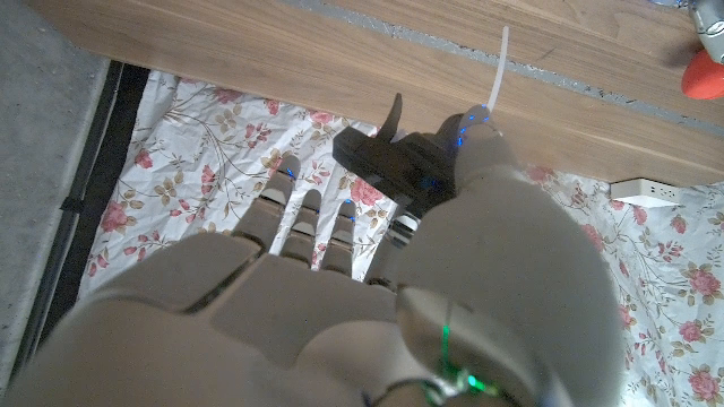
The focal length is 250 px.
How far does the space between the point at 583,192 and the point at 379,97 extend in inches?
24.69

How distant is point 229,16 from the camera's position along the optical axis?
353mm

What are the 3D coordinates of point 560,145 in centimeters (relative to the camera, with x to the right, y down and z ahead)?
(43.4, -13.9, 56.4)

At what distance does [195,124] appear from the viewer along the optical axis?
52.7 centimetres

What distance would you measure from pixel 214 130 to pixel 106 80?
0.234 m

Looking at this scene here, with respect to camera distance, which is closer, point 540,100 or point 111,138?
point 540,100

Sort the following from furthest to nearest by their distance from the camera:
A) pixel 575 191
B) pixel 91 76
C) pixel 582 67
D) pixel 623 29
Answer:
pixel 575 191 → pixel 91 76 → pixel 582 67 → pixel 623 29

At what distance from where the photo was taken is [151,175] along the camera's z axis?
499 millimetres

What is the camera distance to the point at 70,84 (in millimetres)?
468

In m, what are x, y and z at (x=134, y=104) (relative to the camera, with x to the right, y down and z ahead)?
(-0.479, -0.205, 0.520)

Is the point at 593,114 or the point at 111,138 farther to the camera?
the point at 111,138

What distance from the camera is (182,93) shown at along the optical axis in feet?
1.730

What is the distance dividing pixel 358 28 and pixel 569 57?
289 mm

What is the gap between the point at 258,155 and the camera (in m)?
0.537

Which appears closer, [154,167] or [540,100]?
[540,100]

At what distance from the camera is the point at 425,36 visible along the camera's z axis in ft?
1.118

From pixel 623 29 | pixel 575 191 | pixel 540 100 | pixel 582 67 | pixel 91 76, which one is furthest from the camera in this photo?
pixel 575 191

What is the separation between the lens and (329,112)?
56.4cm

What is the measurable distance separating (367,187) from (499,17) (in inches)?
13.93

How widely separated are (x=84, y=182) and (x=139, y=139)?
0.127 m

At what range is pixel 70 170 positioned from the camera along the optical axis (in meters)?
0.486

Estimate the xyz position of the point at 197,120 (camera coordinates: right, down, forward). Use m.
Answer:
(-0.354, -0.178, 0.529)
